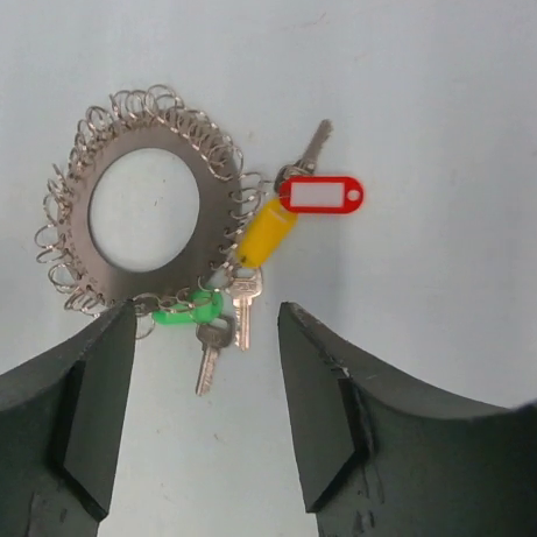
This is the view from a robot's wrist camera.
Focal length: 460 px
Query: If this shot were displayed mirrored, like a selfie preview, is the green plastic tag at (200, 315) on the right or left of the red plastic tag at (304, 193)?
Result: Right.
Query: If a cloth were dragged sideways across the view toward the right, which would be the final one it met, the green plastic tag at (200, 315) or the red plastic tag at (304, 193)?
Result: The red plastic tag.
